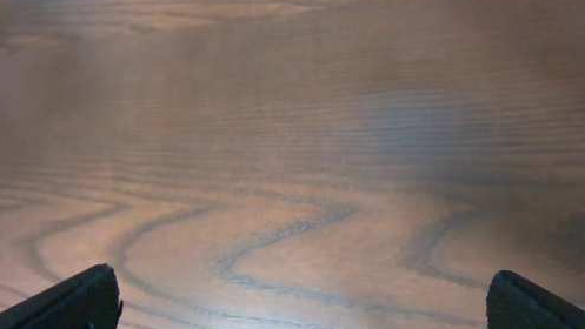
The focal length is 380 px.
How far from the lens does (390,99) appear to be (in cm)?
29.1

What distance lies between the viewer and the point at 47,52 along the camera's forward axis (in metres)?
0.421

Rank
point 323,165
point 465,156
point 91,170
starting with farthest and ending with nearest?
1. point 91,170
2. point 323,165
3. point 465,156

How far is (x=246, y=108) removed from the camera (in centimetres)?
32.5

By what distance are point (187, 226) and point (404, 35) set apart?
23.1cm

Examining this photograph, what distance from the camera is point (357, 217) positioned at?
10.64 inches

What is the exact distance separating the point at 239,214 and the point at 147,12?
248mm

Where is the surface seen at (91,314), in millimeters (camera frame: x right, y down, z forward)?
(-45, 34, 86)

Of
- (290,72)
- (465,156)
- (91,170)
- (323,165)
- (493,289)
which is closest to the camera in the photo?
(493,289)

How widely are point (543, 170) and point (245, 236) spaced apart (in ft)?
0.690

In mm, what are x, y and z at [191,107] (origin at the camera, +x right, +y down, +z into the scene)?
(-90, -51, 341)

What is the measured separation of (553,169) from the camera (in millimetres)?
244

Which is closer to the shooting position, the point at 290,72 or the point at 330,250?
the point at 330,250

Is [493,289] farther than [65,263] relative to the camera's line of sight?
No

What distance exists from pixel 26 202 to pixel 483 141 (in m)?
0.398

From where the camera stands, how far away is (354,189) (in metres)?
0.277

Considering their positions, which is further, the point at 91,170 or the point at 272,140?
the point at 91,170

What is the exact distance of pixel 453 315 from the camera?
0.771 feet

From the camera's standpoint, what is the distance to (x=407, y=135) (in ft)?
0.913

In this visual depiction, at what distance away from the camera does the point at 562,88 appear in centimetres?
25.8

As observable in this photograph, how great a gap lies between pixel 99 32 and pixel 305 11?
229mm

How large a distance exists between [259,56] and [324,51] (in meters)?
0.059

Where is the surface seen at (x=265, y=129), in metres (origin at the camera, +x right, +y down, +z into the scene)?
(-0.022, -0.029, 0.313)
